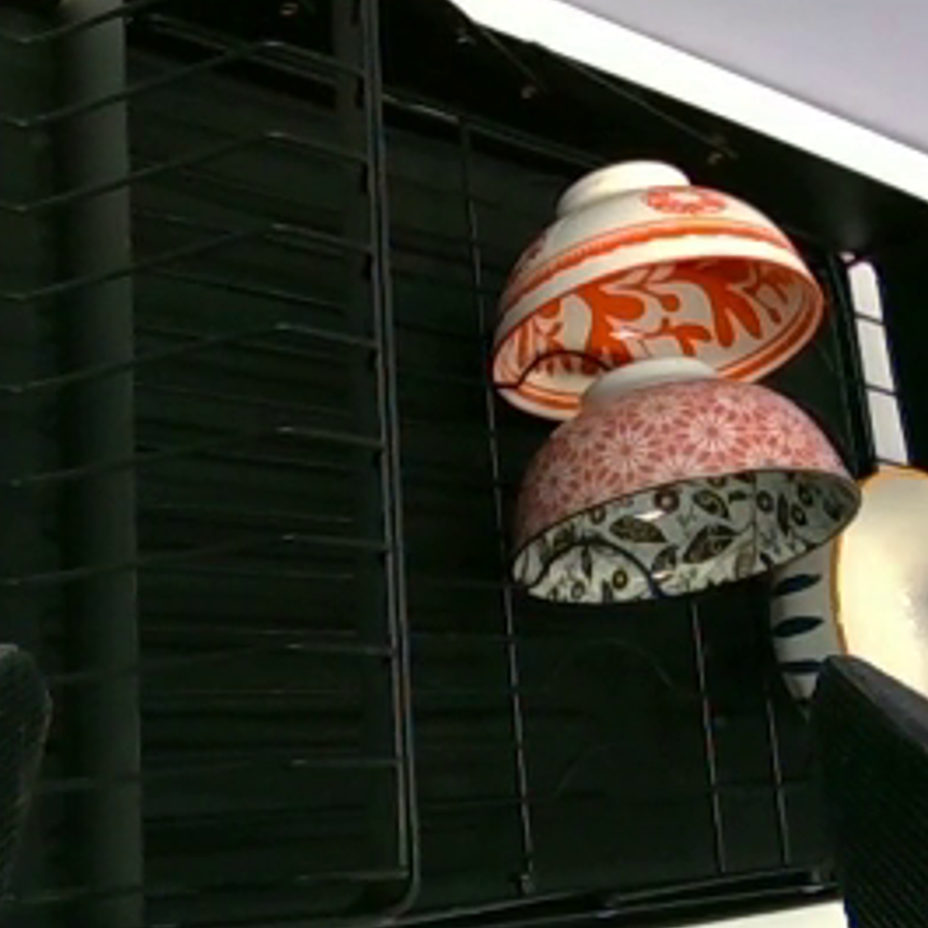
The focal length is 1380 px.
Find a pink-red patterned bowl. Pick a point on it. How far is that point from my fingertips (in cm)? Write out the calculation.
Where the fingertips would meet: at (420, 680), depth ≈ 14.9 cm
Pink-red patterned bowl: at (632, 488), depth ≈ 40.5 cm
Forward = object depth − fingertip depth = 40.5 − 14.9 = 25.6 cm
Right of the fingertips ≈ 5.2 cm
Down from the fingertips ≈ -2.6 cm
Total distance = √(forward² + right² + down²) = √(25.6² + 5.2² + (-2.6)²) = 26.3 cm
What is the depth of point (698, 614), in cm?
54.2
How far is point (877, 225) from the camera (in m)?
0.623
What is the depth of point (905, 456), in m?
0.637
